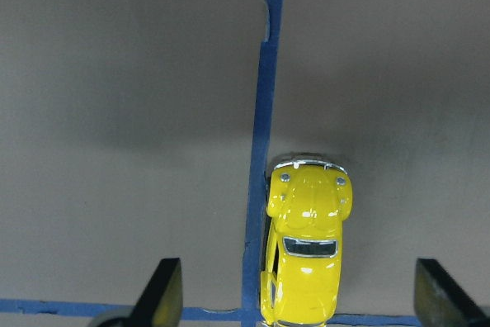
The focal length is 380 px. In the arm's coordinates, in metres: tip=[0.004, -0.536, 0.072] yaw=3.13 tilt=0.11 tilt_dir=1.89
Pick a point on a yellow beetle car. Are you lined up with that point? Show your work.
Yellow beetle car: at (308, 206)
Spot straight below the gripper: (286, 217)
Gap right in the picture ≈ 0.012 m
Gap up in the picture ≈ 0.005 m
Picture right, in the arm's axes = (cos(yaw), sin(yaw)) = (cos(3.13), sin(3.13)) = (-1.000, 0.012)
Picture up, in the arm's axes = (-sin(yaw), cos(yaw)) = (-0.012, -1.000)
Move = gap right · picture right + gap up · picture up = 0.012 · (-1.000, 0.012) + 0.005 · (-0.012, -1.000) = (-0.012, -0.005) m
New position = tip + move = (0.004, -0.536) + (-0.012, -0.005) = (-0.008, -0.541) m
Length of the move = √((-0.012)² + (-0.005)²) = 0.013 m
Lined up (within 0.02 m)? 0.013 < 0.02, so yes
